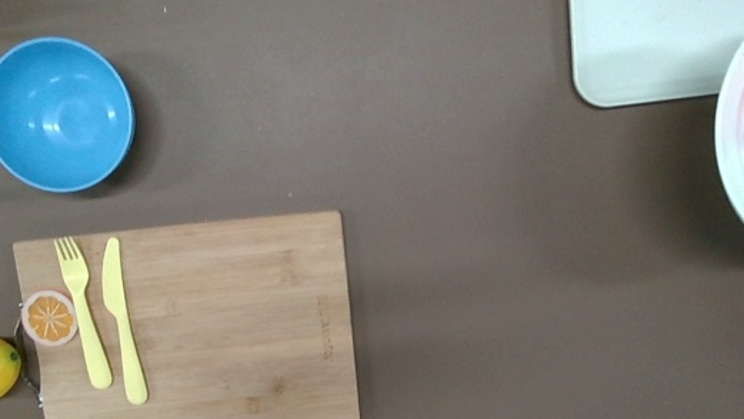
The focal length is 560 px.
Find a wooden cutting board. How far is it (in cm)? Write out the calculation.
Location: (240, 302)
Endpoints: (36, 351), (350, 323)
Size in the image = sqrt((350 - 36)^2 + (351 - 323)^2) = 315 px
Real size: about 32.4 cm
Depth = focal length * real size / size in the image = 560 * 32.4 / 315 = 57.6 cm
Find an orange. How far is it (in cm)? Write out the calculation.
Location: (49, 318)
Endpoints: (22, 318), (76, 318)
Size in the image = 76 - 22 = 54 px
Real size: about 5.6 cm
Depth = focal length * real size / size in the image = 560 * 5.6 / 54 = 58.1 cm
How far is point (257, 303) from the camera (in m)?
0.564
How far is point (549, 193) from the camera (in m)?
0.567
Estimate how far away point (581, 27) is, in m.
0.542
